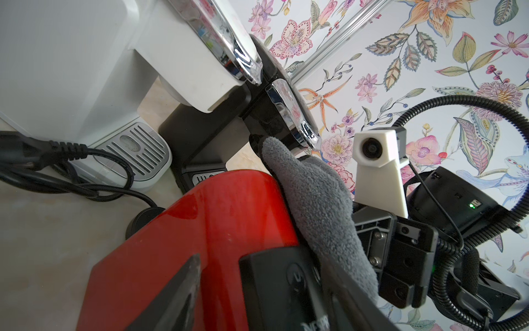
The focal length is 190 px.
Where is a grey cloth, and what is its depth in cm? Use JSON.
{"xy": [316, 192], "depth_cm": 11.2}
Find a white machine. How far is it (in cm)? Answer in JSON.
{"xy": [85, 54], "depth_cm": 15.6}
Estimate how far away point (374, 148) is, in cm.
17.5
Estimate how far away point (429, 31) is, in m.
0.582
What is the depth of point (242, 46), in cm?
16.6
